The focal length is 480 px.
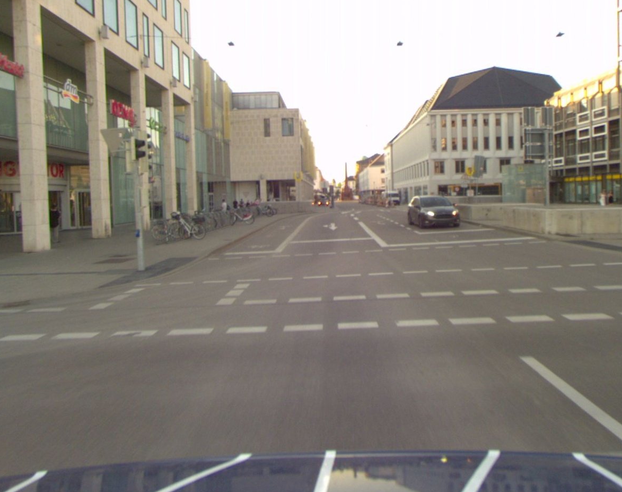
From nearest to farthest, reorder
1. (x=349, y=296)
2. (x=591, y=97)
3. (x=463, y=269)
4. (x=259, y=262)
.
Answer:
(x=349, y=296) < (x=463, y=269) < (x=259, y=262) < (x=591, y=97)

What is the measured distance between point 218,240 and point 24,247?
773cm

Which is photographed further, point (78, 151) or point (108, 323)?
point (78, 151)

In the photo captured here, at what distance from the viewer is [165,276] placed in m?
12.2

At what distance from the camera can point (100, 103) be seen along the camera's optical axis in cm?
2242

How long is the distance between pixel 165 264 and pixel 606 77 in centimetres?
4783

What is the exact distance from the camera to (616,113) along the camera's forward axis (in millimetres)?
41947

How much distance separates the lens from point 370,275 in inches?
412

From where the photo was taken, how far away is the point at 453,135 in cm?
6597

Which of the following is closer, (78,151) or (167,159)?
(78,151)

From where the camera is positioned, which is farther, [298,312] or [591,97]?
[591,97]

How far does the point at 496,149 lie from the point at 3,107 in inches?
2365

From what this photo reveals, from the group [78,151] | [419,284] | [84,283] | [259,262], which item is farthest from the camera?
[78,151]

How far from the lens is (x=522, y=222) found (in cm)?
1723

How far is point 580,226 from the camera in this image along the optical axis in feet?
50.1

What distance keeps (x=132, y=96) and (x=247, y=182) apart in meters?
43.8

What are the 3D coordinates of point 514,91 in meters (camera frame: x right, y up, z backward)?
(29.05, 22.06, -65.89)

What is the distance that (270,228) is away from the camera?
28.0 metres

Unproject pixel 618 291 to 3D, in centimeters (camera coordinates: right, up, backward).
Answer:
(508, -73, -782)

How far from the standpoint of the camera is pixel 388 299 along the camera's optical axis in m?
8.06

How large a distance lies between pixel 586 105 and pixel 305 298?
52.1 meters

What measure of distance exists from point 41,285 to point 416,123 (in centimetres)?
7126

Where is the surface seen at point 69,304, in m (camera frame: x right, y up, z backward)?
(-4.50, -1.06, -9.36)
